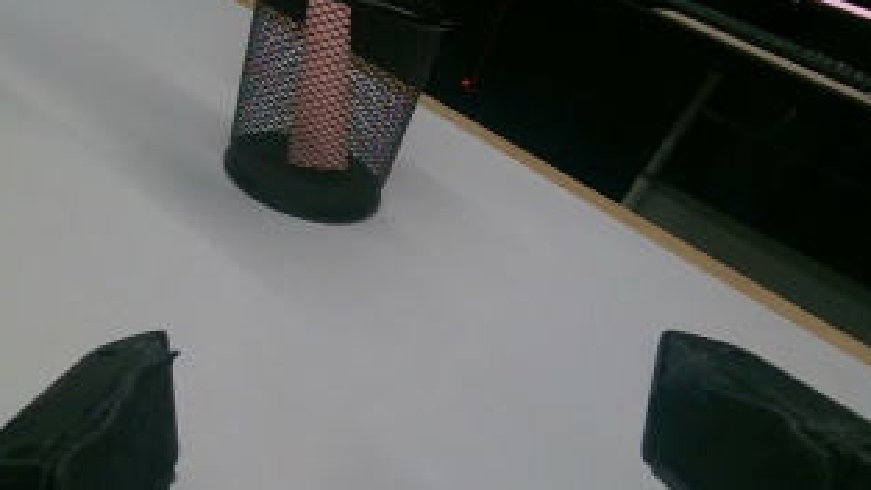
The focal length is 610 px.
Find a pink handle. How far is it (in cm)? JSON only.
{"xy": [321, 96], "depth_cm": 25.6}
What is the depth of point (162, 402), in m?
0.08
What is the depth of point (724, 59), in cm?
95.3
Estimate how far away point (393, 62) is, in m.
0.25
